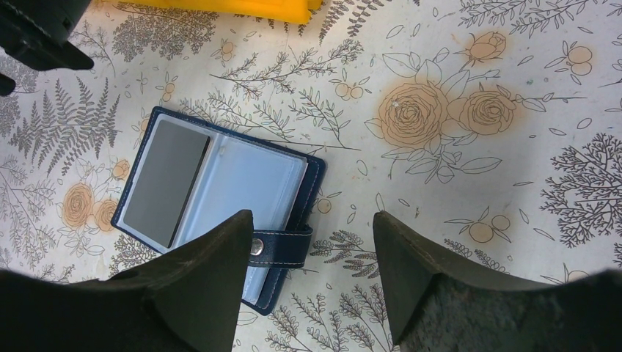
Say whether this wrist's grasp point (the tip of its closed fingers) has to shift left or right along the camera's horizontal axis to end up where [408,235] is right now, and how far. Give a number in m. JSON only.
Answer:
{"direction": "right", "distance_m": 0.033}

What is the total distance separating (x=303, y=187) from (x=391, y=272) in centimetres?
9.7

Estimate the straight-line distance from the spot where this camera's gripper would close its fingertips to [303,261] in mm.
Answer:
49

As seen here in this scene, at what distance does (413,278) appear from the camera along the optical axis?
0.292ft

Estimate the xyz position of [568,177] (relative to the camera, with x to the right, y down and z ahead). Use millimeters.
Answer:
(129, -1, 159)

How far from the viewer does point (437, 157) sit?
0.18 m

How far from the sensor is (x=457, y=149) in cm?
17.9

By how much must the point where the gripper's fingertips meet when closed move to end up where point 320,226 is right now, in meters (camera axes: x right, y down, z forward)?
(0.005, 0.011, 0.050)

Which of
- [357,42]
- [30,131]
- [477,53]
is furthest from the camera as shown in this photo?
[30,131]

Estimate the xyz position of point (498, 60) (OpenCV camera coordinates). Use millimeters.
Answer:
(105, -68, 180)

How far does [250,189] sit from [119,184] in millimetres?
135

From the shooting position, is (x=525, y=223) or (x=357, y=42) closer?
(x=525, y=223)

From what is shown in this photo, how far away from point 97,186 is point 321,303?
0.22 meters

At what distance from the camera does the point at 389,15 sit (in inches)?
8.15

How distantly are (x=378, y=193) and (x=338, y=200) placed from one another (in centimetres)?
2.5

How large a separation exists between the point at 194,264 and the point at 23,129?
374 mm

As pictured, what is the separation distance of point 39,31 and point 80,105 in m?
0.20

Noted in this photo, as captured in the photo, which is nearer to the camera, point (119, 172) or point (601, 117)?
point (601, 117)

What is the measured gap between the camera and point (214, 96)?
0.25 metres

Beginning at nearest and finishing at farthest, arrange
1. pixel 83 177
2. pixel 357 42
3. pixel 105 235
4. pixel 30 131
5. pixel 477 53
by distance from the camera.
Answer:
pixel 477 53 → pixel 357 42 → pixel 105 235 → pixel 83 177 → pixel 30 131

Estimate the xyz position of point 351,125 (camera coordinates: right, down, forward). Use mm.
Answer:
(24, -35, 204)

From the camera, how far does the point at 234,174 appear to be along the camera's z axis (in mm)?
216

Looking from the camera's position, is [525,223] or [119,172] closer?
[525,223]

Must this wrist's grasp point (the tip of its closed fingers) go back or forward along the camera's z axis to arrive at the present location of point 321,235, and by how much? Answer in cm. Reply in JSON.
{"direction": "forward", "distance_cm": 4.9}

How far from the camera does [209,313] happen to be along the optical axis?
0.09m

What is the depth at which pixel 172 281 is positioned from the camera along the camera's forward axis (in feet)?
0.22

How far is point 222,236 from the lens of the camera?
0.347 ft
